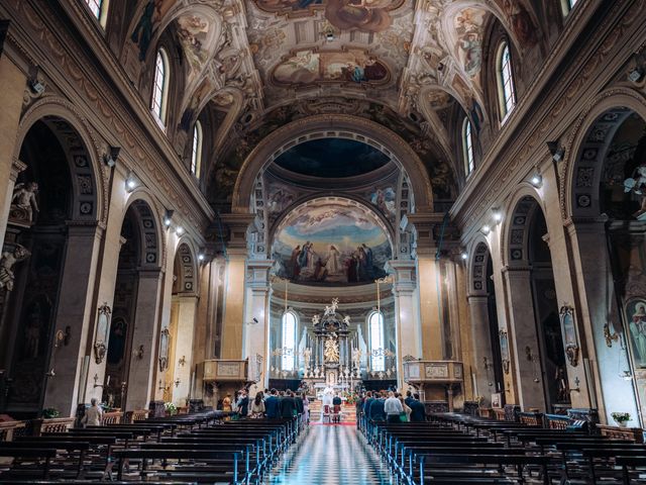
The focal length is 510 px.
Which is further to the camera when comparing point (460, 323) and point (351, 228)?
point (351, 228)

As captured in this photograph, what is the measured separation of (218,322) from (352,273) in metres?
18.1

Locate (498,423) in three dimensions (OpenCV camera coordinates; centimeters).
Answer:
(364, 376, 1059)

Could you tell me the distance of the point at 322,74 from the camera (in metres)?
20.5

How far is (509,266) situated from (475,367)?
5129 millimetres

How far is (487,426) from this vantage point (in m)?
9.63

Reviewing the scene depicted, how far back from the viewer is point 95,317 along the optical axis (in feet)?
36.8

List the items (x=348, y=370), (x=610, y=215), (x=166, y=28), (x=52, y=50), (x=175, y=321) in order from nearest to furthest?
(x=52, y=50) < (x=610, y=215) < (x=166, y=28) < (x=175, y=321) < (x=348, y=370)

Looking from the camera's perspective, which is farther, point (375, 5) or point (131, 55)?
point (375, 5)

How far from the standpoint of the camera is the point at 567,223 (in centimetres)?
1112

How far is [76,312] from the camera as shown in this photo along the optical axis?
10.8m

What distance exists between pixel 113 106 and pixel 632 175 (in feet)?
39.1

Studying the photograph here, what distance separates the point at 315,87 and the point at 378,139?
3.44 m

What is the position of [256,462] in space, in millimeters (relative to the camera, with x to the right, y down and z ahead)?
(-902, 2995, 6957)

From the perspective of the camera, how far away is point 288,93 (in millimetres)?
21328

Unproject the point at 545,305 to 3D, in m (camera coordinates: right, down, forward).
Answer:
(6.44, 1.82, 14.75)

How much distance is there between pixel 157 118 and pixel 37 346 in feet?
24.4

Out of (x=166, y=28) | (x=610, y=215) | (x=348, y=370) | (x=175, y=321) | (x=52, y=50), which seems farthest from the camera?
(x=348, y=370)

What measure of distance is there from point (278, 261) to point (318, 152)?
8535 mm

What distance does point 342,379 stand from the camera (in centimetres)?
3231

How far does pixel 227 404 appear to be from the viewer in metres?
17.8

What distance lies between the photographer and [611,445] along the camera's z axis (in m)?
5.93

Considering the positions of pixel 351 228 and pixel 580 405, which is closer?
pixel 580 405
